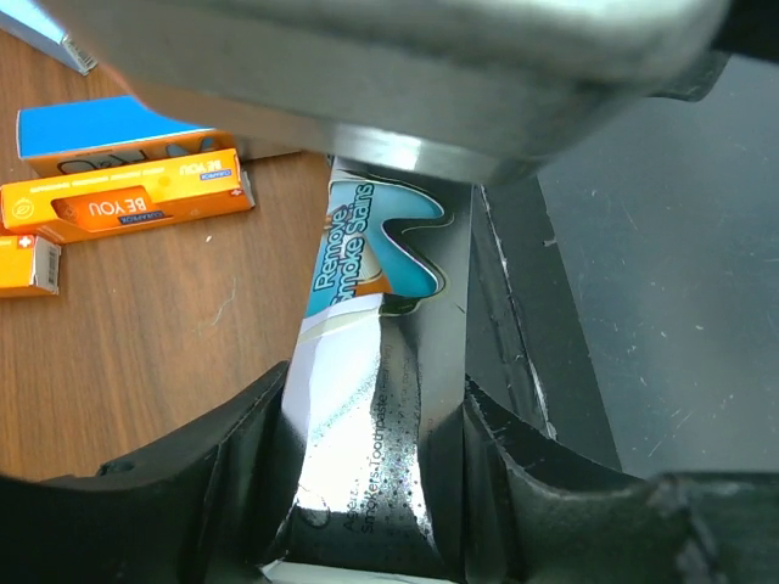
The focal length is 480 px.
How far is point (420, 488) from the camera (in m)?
0.097
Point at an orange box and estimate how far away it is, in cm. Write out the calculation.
Pixel: (99, 203)
Edge pixels: (121, 167), (131, 230)
Span in the image = √((131 - 121)² + (230 - 167)²) = 64 px
Real span ≈ 4.6 cm
Distance = focal length × real span / span in the image = 480 × 4.6 / 64 = 34.5 cm
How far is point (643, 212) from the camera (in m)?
0.406
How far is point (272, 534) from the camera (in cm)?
9.4
